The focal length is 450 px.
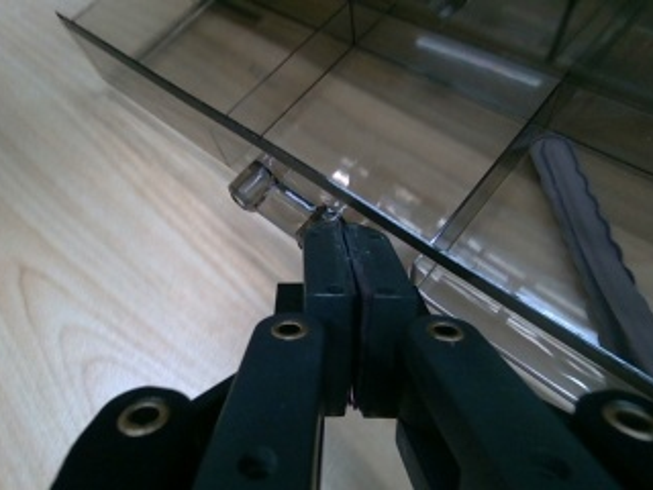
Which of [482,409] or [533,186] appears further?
[533,186]

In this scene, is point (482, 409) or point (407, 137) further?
point (407, 137)

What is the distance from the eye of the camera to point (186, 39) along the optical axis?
0.184 metres

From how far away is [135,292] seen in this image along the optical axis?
0.439 feet

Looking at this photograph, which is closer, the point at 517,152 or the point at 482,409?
the point at 482,409

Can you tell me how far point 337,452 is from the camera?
10.6cm

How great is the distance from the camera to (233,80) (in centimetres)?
16.8

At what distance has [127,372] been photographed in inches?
4.84

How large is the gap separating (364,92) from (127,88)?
92 mm

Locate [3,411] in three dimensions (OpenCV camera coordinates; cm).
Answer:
(-9.4, 4.8, 12.3)

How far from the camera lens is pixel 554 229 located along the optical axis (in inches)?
4.81

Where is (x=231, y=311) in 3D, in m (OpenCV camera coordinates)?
(-0.027, 0.019, 0.126)

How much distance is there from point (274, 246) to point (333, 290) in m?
0.060

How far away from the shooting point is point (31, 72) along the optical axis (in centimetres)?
19.2

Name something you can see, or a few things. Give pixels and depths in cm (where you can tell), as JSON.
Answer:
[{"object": "dark ridged strip", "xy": [611, 276], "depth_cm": 10.3}, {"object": "small clear clasp", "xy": [268, 188]}]

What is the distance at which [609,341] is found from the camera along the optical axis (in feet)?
0.302

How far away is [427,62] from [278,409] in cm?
13.8

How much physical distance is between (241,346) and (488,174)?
8.5cm
